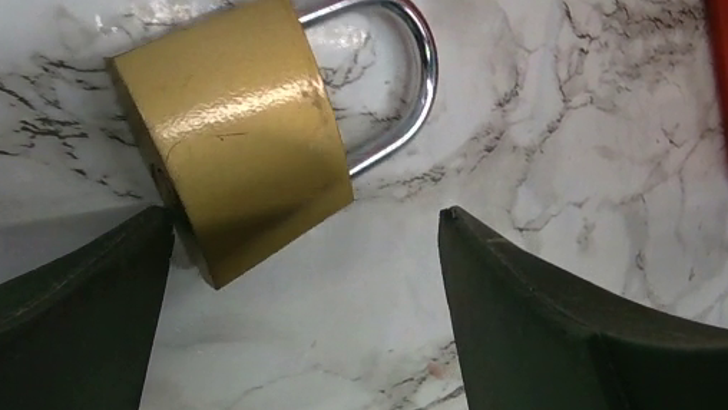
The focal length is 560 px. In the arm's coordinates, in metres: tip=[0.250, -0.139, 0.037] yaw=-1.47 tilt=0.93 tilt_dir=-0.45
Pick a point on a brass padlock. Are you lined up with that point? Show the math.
Brass padlock: at (227, 103)
Spot straight below the gripper: (294, 217)
Error right in the picture ≈ -0.020 m
Error up in the picture ≈ 0.031 m
Picture right, in the arm's axes = (cos(yaw), sin(yaw)) = (cos(-1.47), sin(-1.47)) = (0.101, -0.995)
Picture up, in the arm's axes = (-sin(yaw), cos(yaw)) = (0.995, 0.101)
Move = error right × picture right + error up × picture up = -0.020 × (0.101, -0.995) + 0.031 × (0.995, 0.101) = (0.029, 0.023) m
New position = tip + move = (0.250, -0.139) + (0.029, 0.023) = (0.279, -0.116) m
Length of the move = √(0.029² + 0.023²) = 0.037 m
Lined up (within 0.02 m)? 0.037 ≥ 0.02, so no
